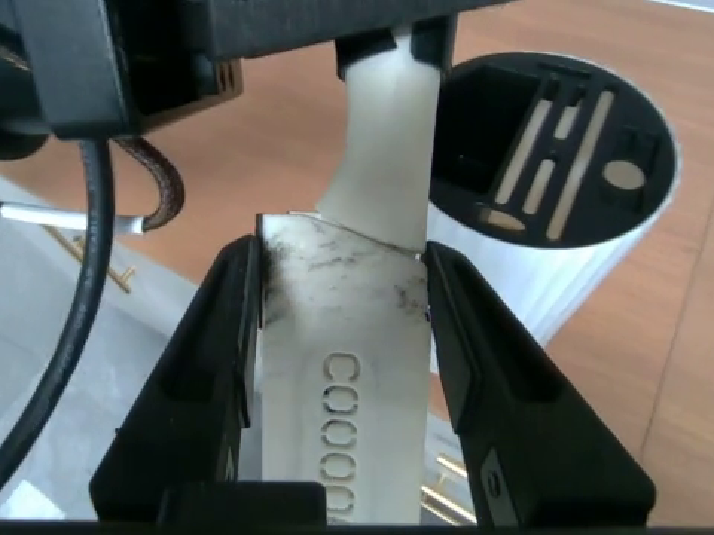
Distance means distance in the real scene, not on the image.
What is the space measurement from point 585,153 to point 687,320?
9.77 inches

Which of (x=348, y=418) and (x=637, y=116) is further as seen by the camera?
(x=637, y=116)

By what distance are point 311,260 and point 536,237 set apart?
0.15 metres

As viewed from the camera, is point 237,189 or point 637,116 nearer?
point 637,116

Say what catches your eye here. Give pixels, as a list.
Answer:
- white utensil holder (585, 290)

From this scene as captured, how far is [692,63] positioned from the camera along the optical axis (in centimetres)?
61.6

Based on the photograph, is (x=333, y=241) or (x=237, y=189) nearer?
(x=333, y=241)

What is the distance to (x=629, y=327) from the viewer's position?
43.9 centimetres

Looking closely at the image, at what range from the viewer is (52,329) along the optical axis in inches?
44.58

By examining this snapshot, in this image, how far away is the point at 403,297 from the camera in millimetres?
144

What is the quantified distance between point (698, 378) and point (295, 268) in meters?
0.41

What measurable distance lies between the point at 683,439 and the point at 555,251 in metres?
0.25

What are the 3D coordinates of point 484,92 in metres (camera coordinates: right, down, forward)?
(0.077, -0.108, 0.306)

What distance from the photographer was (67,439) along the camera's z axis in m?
1.22

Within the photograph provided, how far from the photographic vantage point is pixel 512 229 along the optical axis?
261 millimetres

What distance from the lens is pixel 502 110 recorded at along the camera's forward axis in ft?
1.01

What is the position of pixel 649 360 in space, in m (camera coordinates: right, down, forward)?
(0.239, 0.077, 0.423)

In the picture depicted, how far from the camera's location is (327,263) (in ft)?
0.48
